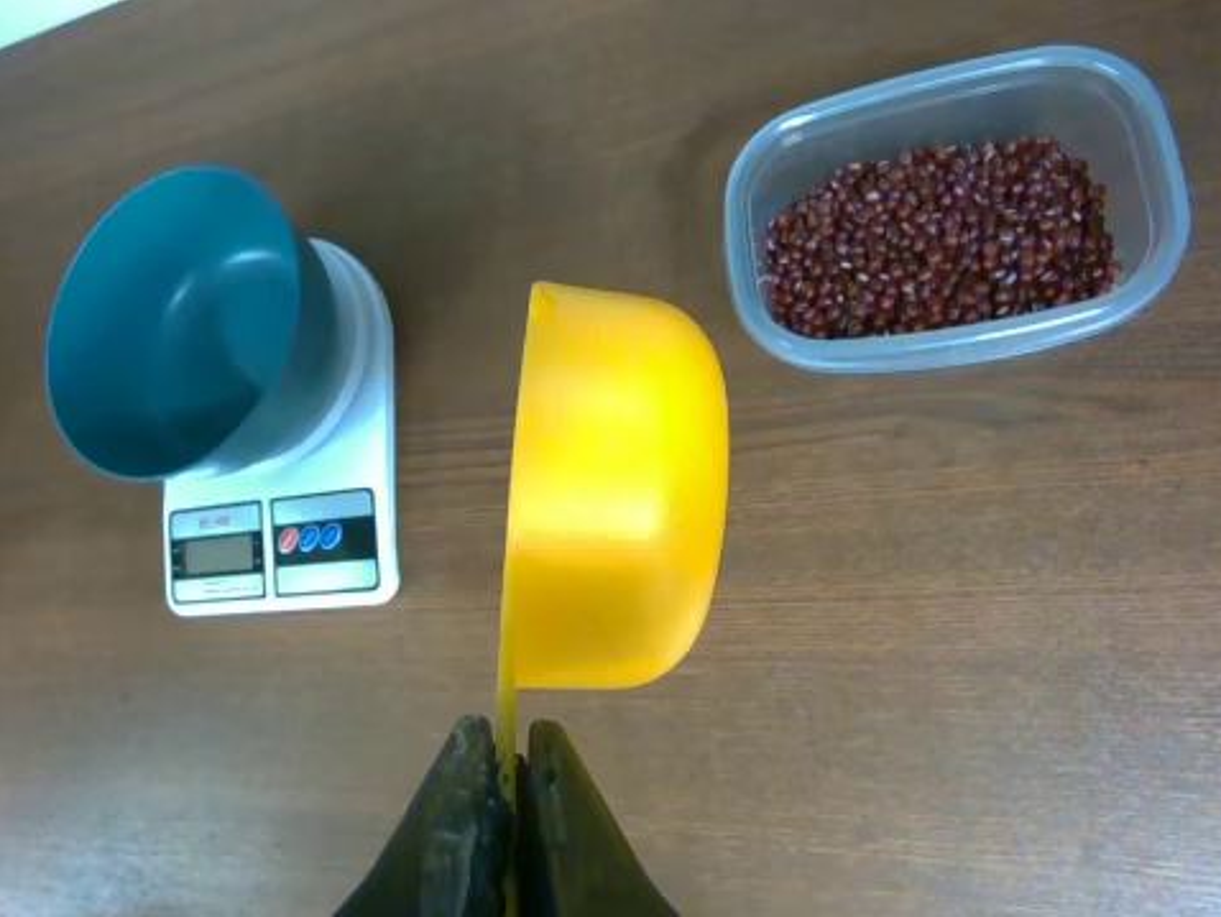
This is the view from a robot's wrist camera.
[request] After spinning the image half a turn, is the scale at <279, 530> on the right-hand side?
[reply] yes
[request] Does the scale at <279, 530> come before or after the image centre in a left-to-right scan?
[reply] before
